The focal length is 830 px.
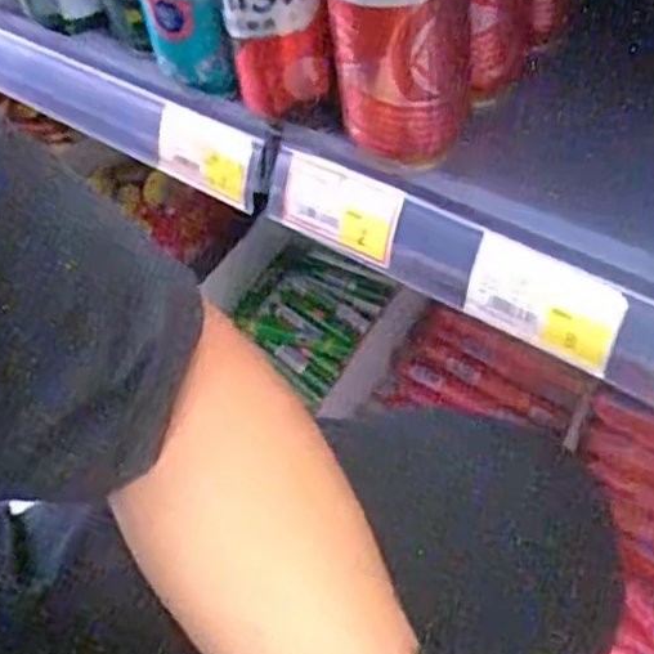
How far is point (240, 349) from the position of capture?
0.388 meters

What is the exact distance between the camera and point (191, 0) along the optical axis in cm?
41.3

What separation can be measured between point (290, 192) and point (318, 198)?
0.76 inches

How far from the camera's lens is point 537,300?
1.188ft

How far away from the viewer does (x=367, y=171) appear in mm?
409

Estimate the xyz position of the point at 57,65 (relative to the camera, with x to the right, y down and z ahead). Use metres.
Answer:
(-0.170, -0.166, 0.524)

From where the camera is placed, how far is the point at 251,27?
39.4 cm

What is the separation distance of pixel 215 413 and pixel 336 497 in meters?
0.065

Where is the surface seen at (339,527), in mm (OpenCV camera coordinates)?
(5, 81, 346)

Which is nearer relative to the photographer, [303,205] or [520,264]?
[520,264]

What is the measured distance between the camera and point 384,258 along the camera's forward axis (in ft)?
1.351

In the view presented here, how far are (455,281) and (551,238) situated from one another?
0.052 meters

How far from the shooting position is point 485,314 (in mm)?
385

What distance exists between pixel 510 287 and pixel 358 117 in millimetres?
109

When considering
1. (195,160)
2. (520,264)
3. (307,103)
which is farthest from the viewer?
(195,160)

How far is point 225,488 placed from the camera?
13.98 inches

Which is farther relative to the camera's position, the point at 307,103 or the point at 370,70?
the point at 307,103

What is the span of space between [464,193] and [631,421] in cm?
36.5

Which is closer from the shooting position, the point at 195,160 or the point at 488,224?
the point at 488,224

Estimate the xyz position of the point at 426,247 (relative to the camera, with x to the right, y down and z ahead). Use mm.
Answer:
(48, -38, 393)

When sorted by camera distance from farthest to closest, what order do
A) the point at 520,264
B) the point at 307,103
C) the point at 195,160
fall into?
the point at 195,160, the point at 307,103, the point at 520,264

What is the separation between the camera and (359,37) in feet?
1.166

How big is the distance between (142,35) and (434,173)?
209mm
